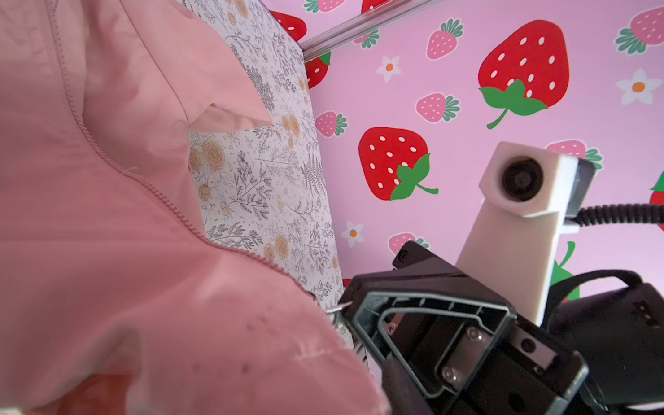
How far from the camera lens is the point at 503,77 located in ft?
2.152

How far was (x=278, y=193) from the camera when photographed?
1.715 ft

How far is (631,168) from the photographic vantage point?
0.570 m

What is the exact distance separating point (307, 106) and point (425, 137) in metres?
0.291

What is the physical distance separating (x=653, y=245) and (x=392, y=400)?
0.732 m

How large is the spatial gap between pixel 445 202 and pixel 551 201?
1.873 ft

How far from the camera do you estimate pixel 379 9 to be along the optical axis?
0.738 m

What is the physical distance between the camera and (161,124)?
251 mm

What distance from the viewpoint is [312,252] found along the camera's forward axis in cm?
59.5

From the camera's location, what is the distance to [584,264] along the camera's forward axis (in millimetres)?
594

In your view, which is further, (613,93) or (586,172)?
(613,93)

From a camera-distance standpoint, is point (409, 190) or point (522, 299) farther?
point (409, 190)

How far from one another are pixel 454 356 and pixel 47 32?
0.962 feet

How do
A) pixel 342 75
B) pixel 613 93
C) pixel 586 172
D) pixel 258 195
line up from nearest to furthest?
pixel 586 172, pixel 258 195, pixel 613 93, pixel 342 75

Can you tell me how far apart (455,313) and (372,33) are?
0.791 metres

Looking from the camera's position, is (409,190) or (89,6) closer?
(89,6)

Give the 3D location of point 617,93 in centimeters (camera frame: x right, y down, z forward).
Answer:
(54.4, -20.5, 58.2)

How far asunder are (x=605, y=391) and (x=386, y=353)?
0.468 feet

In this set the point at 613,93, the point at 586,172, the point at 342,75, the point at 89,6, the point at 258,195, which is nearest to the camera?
the point at 586,172

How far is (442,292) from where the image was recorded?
130 mm

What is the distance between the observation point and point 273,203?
0.501 m

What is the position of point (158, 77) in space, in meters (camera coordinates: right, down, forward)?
(-0.147, -0.103, 0.251)

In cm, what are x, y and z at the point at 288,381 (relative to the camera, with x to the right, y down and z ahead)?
(-1.1, 4.0, 7.5)
